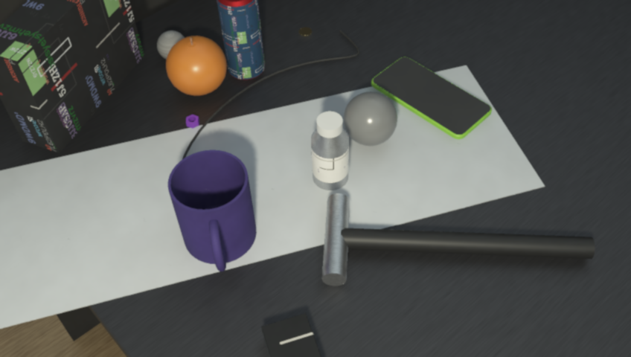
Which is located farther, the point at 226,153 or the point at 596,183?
the point at 596,183

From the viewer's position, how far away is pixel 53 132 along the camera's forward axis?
0.898 meters

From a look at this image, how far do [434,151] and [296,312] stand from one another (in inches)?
11.29

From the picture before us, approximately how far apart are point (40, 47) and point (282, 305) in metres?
0.414

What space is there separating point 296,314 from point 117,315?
195mm

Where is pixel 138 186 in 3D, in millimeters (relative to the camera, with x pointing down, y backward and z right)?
(10, -882, -221)

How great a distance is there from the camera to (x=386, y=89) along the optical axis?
968 mm

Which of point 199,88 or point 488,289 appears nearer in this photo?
point 488,289

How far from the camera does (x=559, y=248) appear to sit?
780mm

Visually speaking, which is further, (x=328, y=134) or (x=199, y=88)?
(x=199, y=88)

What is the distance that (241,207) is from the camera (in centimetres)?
75.3

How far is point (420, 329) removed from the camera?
2.452 feet

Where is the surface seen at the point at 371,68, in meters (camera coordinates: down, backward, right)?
(-0.158, -1.011, 0.081)

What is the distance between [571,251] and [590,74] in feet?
1.069

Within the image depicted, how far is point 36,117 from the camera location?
875 mm

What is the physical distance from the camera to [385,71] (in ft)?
3.252

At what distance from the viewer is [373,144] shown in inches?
34.96

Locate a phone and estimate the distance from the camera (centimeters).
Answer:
(431, 97), 95.6 centimeters
